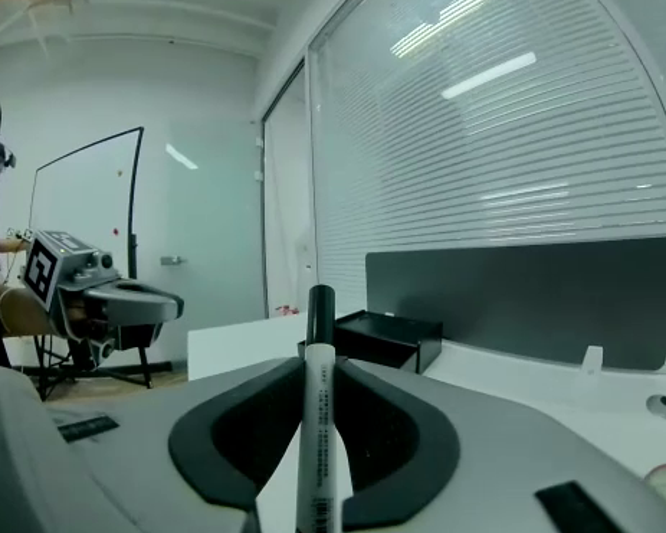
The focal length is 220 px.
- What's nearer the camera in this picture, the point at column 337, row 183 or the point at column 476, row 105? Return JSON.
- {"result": "point at column 476, row 105"}
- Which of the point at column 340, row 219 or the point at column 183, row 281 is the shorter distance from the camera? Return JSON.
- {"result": "point at column 340, row 219"}
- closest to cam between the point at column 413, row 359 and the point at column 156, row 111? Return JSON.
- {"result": "point at column 413, row 359"}
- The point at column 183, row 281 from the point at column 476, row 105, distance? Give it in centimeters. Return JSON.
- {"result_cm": 201.5}
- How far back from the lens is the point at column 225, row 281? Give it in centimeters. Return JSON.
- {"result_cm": 168.5}
